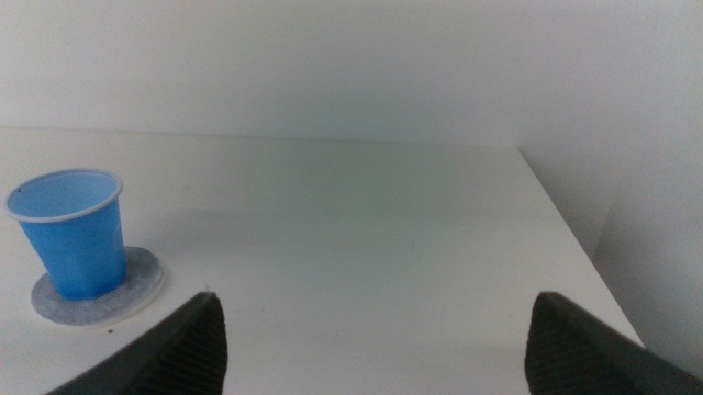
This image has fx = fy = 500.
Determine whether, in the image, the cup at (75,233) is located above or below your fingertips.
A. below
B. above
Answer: B
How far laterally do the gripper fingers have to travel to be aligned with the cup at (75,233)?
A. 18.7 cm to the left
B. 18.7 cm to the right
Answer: A
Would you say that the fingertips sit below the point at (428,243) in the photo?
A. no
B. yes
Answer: B
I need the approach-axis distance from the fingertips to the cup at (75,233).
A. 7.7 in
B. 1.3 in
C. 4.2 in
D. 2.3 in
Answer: A
